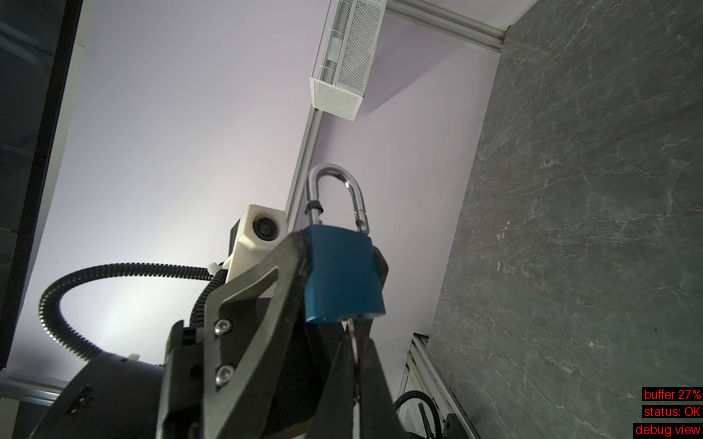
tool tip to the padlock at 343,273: 2.8 cm
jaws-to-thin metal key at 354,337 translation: 0.1 cm right, 0.7 cm up, 0.1 cm forward
